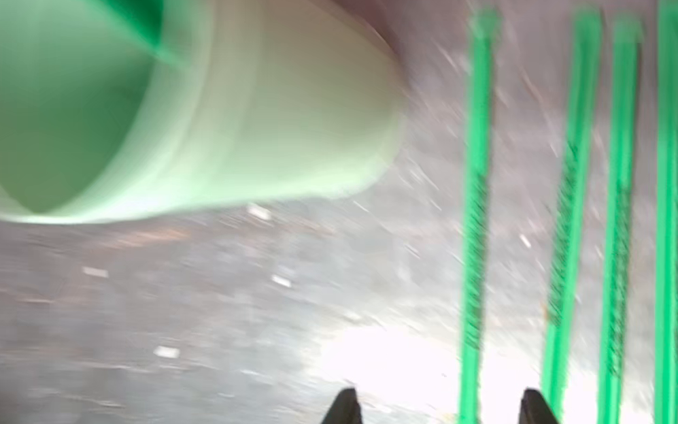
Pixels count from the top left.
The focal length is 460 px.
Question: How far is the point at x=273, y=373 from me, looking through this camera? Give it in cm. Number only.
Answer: 32.3

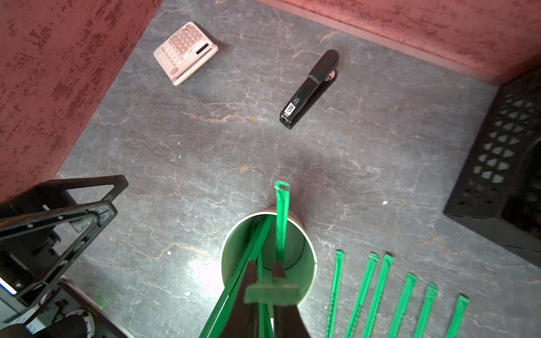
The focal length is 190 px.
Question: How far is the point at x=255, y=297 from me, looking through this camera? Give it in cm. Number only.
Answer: 7.1

